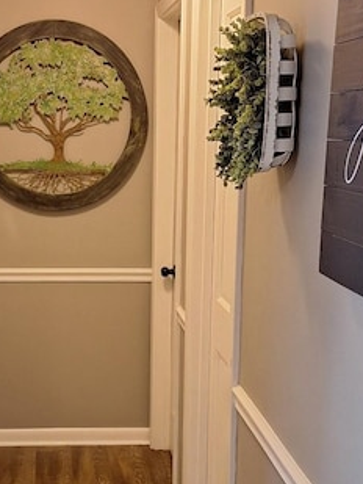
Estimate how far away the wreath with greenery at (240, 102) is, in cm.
183.9
